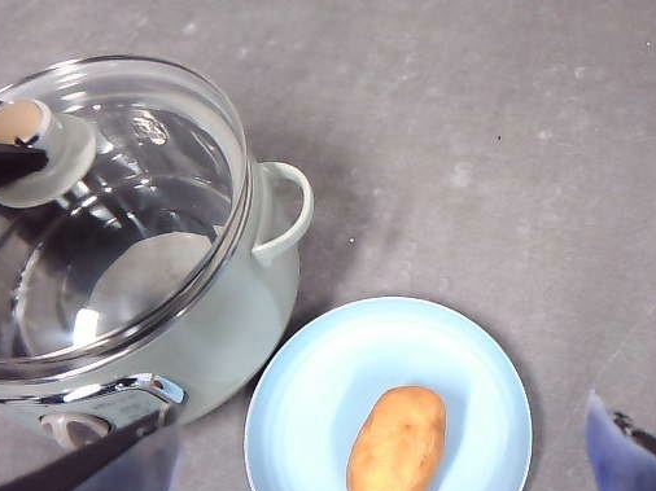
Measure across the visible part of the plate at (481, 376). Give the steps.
Actual size ≈ 20.0 cm
Edge pixels: (244, 447), (532, 429)
Size in pixels = √((532 − 244)² + (447 − 429)²) = 289 px
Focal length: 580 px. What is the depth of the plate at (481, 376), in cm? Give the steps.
Depth = focal length × actual size / size in pixels = 580 × 20.0 / 289 = 40.1 cm
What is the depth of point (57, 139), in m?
0.33
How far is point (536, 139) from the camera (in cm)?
53.4
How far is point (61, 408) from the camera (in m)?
0.35
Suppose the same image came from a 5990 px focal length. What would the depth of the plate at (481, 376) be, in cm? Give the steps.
Depth = focal length × actual size / size in pixels = 5990 × 20.0 / 289 = 414.5 cm
